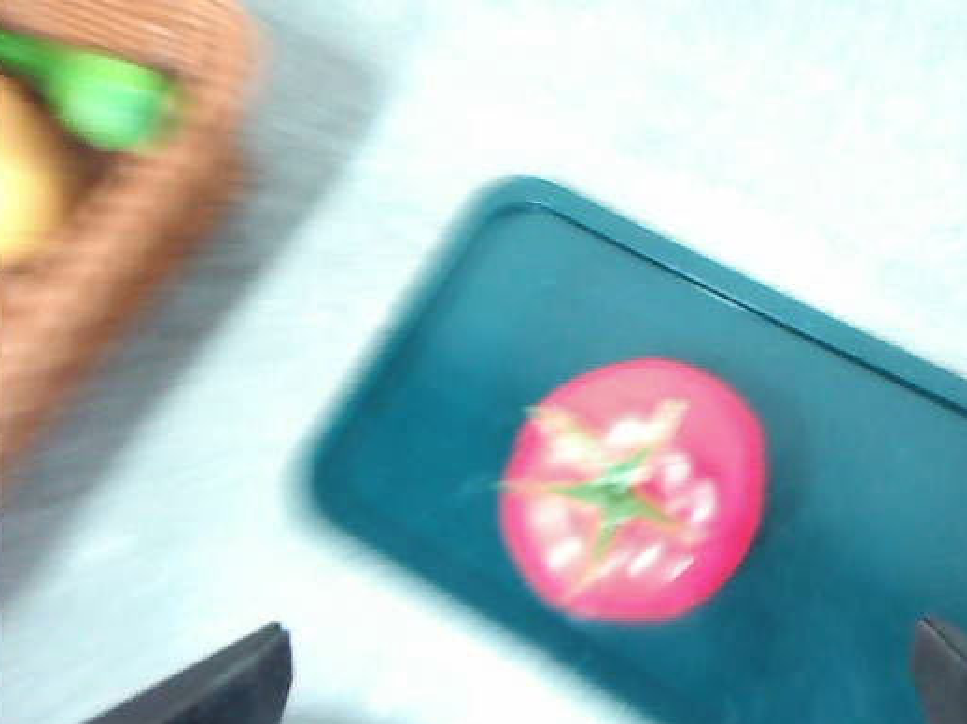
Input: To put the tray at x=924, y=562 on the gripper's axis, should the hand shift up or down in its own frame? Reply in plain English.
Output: To aim directly at the tray at x=924, y=562, the end effector must shift, in its own frame, down.
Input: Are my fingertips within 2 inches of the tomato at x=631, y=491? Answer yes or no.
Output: no
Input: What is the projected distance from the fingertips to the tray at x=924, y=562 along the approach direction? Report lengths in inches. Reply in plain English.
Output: The forward offset of the tray at x=924, y=562 from the gripper's fingertips along the gripper's axis is 6 inches.
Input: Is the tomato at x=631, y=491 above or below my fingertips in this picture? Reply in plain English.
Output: In the picture, the tomato at x=631, y=491 is above the fingertips.
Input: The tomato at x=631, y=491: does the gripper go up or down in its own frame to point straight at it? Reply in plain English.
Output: In the gripper frame, pointing straight at the tomato at x=631, y=491 requires the gripper to move down.
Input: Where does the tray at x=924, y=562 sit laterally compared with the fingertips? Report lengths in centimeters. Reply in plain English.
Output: Compared with the fingertips, the tray at x=924, y=562 sits off to the side by 11 centimeters to the right.
